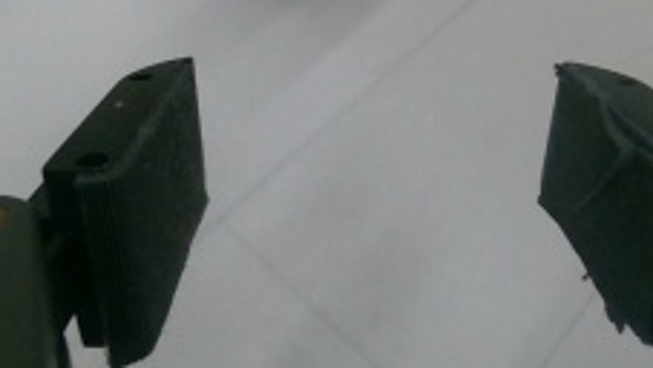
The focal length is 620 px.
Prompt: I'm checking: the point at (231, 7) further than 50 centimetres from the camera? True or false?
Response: False.

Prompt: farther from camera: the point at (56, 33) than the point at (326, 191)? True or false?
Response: True.

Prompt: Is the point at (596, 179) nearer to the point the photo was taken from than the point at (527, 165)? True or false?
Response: True.

